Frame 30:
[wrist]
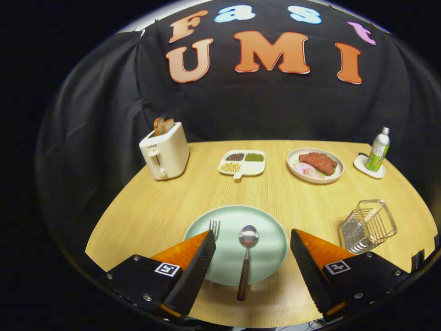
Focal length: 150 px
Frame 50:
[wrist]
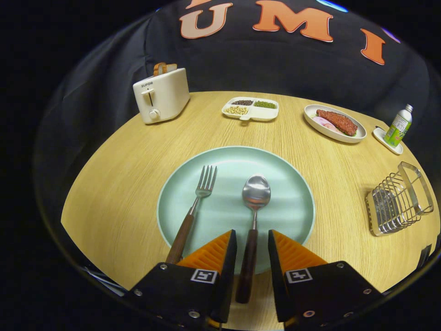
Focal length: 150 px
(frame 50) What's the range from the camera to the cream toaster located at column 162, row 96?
35.2 centimetres.
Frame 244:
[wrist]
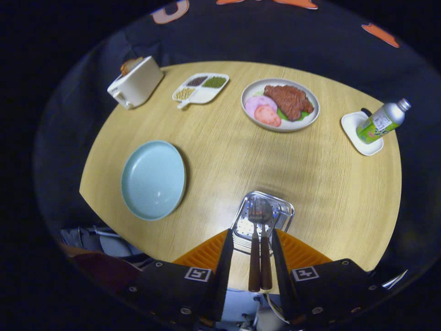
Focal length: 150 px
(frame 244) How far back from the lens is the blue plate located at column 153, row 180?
34.9 centimetres.
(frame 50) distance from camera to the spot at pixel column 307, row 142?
29.0 centimetres.
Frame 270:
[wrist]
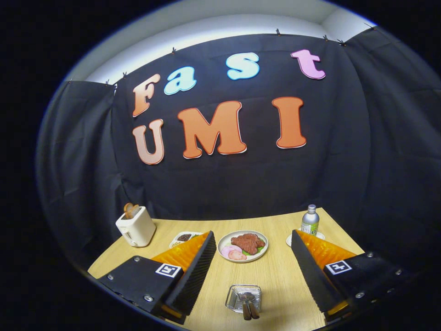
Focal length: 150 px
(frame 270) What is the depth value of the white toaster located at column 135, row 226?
55.1 centimetres.
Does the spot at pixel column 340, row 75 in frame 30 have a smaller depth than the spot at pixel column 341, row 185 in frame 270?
Yes.
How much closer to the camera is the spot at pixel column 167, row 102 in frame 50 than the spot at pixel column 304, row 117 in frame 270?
26.9 centimetres.
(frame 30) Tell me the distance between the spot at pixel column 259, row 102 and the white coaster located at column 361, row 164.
56.4 centimetres.
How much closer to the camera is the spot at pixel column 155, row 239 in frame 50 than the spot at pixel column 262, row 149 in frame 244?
14.2 centimetres.
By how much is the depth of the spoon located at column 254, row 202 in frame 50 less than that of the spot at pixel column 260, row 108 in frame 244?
14.0 centimetres.
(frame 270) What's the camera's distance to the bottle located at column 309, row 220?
37.0 centimetres.
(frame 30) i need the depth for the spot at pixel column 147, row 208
40.1 centimetres.
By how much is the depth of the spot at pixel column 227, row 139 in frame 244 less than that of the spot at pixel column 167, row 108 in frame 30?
49.9 centimetres.
